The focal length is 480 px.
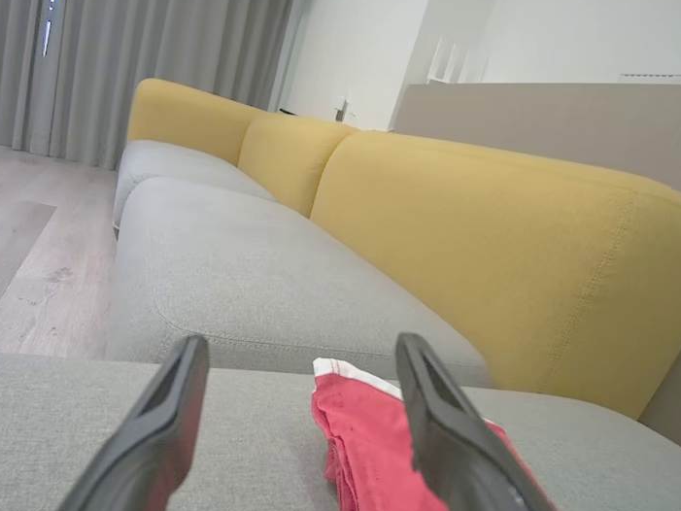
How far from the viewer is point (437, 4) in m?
1.883

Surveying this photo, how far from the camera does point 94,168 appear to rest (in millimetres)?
3061

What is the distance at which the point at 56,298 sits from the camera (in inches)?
46.78

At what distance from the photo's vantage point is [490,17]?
1.970 meters

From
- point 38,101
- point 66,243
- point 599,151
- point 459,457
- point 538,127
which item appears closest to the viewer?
point 459,457

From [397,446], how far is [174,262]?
531mm

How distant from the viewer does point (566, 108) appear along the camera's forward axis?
4.065 ft

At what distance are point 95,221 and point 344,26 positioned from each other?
1.548 m

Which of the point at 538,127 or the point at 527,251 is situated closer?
the point at 527,251

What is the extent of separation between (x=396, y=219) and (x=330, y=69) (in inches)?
64.73

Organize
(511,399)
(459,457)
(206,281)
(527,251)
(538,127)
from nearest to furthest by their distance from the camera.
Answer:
(459,457), (511,399), (206,281), (527,251), (538,127)

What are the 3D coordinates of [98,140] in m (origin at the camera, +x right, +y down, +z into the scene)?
(-1.623, -0.776, 3.156)

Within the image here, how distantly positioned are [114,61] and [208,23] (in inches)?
26.27

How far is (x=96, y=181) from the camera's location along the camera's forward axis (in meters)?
2.727

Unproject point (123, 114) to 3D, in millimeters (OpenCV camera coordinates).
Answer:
(-1451, -947, 3183)

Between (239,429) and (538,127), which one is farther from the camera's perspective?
(538,127)

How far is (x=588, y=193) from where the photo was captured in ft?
2.581

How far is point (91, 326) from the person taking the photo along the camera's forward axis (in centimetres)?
110.4

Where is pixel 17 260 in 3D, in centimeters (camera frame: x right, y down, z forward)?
(-96.2, 1.1, 134.0)

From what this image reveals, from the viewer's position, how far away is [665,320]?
793 millimetres

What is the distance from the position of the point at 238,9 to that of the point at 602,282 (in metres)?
3.265

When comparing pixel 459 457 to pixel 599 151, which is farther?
pixel 599 151

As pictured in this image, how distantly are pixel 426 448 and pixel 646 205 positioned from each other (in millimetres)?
796
